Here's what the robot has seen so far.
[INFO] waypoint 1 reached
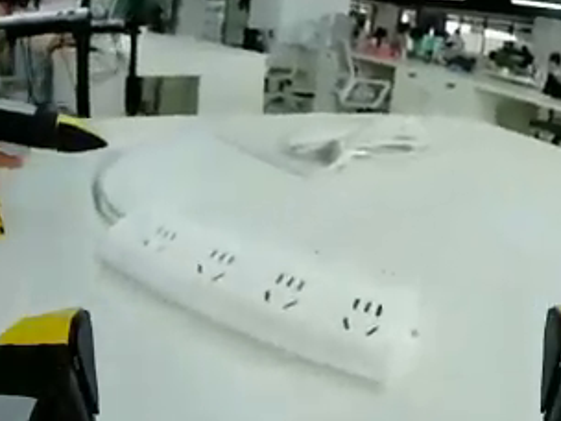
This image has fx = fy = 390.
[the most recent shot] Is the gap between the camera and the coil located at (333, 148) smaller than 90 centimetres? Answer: yes
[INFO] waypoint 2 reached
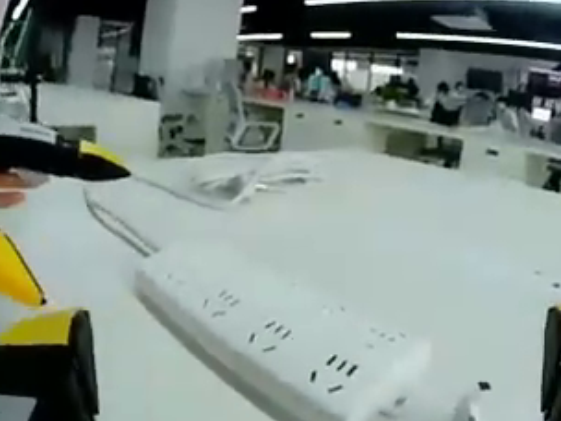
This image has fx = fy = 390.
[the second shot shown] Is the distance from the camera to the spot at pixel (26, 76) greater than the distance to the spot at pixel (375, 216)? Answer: yes
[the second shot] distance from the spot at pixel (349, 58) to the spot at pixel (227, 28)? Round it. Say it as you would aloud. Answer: one hundred sixty-six centimetres
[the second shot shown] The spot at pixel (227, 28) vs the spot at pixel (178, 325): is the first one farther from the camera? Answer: yes
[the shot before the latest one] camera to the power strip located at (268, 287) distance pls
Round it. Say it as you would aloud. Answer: twenty-two centimetres
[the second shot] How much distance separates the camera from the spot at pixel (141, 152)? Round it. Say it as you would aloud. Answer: two hundred twenty-two centimetres
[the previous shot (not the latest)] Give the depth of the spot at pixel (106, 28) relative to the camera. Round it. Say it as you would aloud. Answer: one hundred thirty-five centimetres
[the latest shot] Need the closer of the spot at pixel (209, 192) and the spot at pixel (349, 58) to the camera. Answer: the spot at pixel (209, 192)
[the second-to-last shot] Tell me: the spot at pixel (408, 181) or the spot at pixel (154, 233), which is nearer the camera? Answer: the spot at pixel (154, 233)
